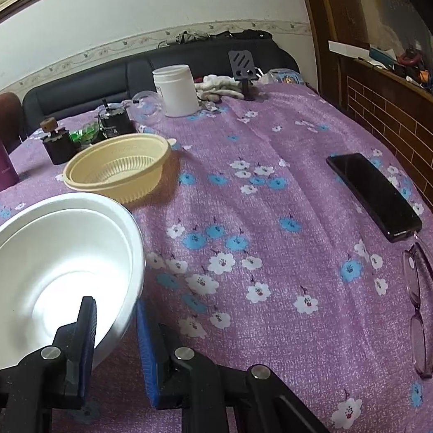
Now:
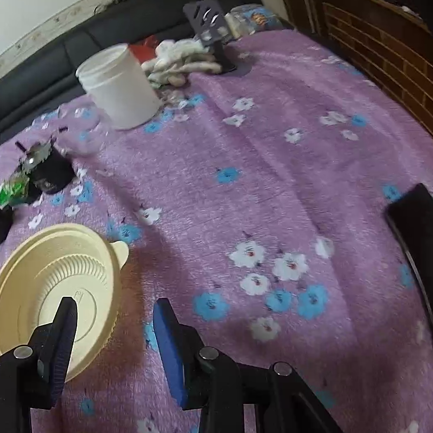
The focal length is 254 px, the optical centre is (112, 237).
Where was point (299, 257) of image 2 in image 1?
[269, 168]
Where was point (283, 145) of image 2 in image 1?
[270, 131]
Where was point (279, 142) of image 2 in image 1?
[268, 130]
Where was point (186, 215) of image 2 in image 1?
[206, 149]
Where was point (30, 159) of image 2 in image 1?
[107, 113]
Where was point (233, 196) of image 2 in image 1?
[234, 145]
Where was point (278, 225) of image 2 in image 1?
[259, 156]
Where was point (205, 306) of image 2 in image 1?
[214, 179]
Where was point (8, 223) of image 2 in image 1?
[76, 150]
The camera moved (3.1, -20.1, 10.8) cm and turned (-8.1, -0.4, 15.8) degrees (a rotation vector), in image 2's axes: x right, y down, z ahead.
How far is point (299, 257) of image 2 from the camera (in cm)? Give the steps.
In image 1: (269, 168)
Lens distortion: too large to triangulate
Estimated depth ≈ 15.4 cm
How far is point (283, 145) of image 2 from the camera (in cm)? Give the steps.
In image 1: (270, 131)
Lens distortion: too large to triangulate
Estimated depth ≈ 20.2 cm
